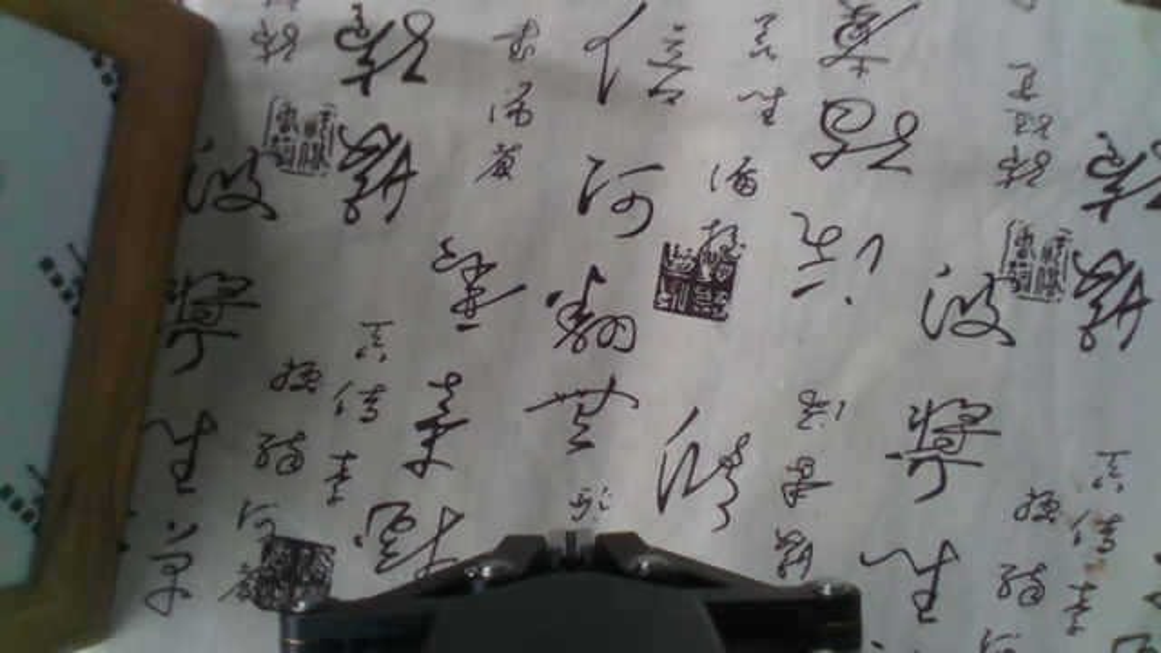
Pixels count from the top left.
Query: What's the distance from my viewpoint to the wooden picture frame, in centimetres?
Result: 32.2 centimeters
